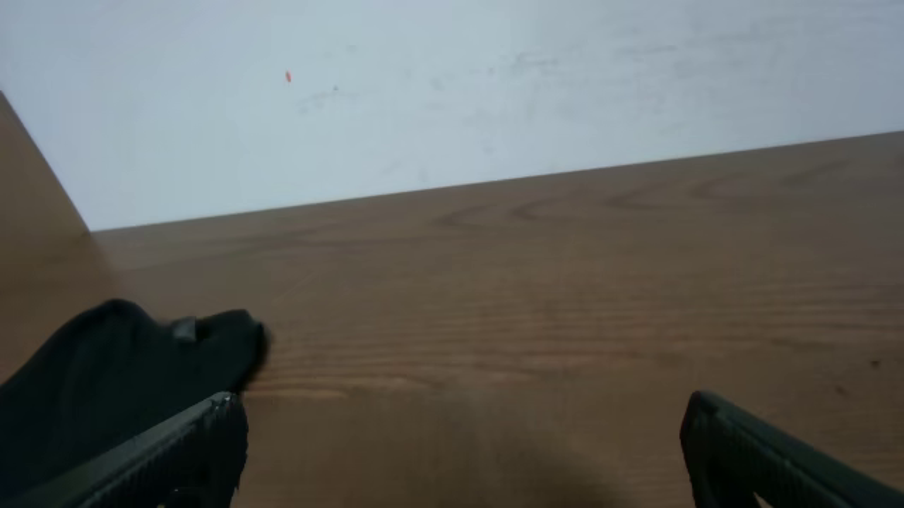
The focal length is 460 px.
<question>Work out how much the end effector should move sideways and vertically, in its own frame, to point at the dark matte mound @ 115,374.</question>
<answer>24.9 cm to the left, 15.3 cm down.</answer>
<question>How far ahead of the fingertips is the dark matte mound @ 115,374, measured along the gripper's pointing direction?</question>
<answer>18.8 cm.</answer>
